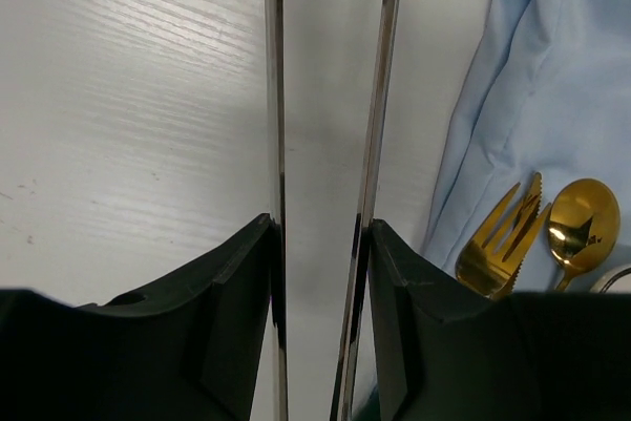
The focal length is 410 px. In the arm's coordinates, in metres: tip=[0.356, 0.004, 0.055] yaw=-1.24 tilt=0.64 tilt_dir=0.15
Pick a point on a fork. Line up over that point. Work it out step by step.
Fork: pixel (490, 257)
Spot straight below the gripper: (310, 192)
Offset right in the image ~ 0.086 m
Offset up in the image ~ -0.032 m
Image right, in the arm's axes = (cos(yaw), sin(yaw)) = (cos(-1.24), sin(-1.24)) = (0.325, -0.946)
Image up, in the arm's axes = (-sin(yaw), cos(yaw)) = (0.946, 0.325)
Move = offset right * image right + offset up * image up = 0.086 * (0.325, -0.946) + (-0.032) * (0.946, 0.325) = (-0.002, -0.092) m
Goal = tip + move = (0.356, 0.004) + (-0.002, -0.092) = (0.354, -0.088) m
Length of the move = sqrt((-0.002)**2 + (-0.092)**2) = 0.092 m
Lined up before moving (within 0.02 m)? 0.092 >= 0.02, so no
